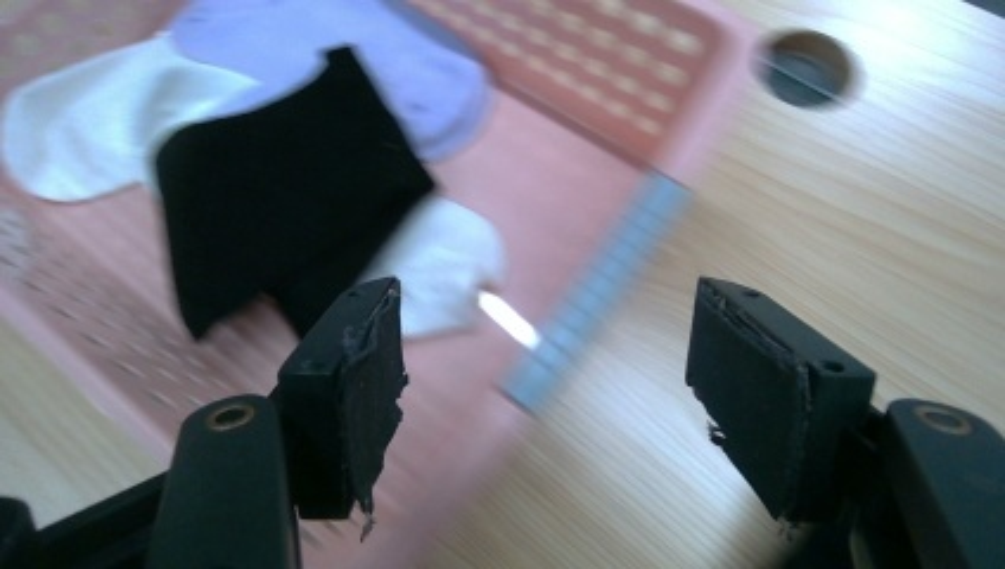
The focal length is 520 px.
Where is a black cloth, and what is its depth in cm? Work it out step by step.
Location: (295, 181)
Edge pixels: (173, 267), (409, 146)
Size in pixels = √((409 − 173)² + (267 − 146)²) = 265 px
Real size ≈ 10.6 cm
Depth = focal length × real size / size in pixels = 520 × 10.6 / 265 = 20.8 cm
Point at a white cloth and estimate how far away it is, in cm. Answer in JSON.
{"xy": [93, 114], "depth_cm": 25.8}
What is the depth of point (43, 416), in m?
0.220
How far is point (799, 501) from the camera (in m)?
0.070
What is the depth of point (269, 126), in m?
0.228
